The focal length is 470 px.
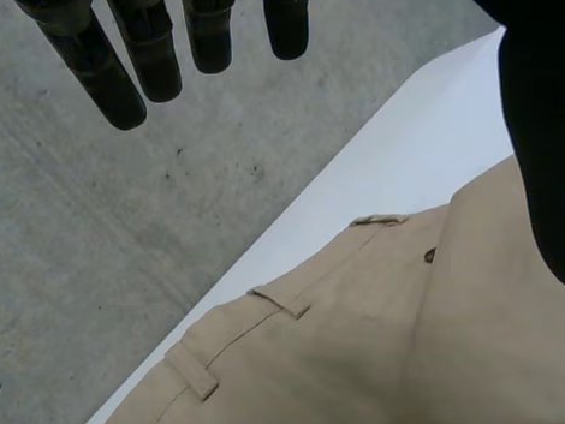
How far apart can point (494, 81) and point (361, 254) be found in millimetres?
443

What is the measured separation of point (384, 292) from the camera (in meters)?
0.29

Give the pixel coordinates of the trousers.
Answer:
(397, 354)

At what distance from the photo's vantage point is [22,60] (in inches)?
21.96

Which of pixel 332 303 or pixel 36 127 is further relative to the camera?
pixel 36 127

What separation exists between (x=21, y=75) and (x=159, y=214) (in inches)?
8.72

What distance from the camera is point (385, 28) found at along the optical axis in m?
0.88

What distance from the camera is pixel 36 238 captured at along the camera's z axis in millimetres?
545

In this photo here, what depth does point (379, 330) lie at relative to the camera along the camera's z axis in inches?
10.52

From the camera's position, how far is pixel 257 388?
0.894 ft

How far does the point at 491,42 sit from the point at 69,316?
776 millimetres

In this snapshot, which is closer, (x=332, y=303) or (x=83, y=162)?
(x=332, y=303)

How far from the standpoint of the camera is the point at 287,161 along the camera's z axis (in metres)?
0.74

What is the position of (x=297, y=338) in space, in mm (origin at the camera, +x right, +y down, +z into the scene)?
(9, 78, 288)

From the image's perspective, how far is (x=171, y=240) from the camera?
0.63 meters

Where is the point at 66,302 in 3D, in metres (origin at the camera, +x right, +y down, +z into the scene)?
(-0.251, 0.106, 0.553)

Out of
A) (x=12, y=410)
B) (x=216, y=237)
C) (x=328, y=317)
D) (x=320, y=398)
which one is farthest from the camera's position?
(x=216, y=237)

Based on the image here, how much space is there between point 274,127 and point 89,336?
0.39m
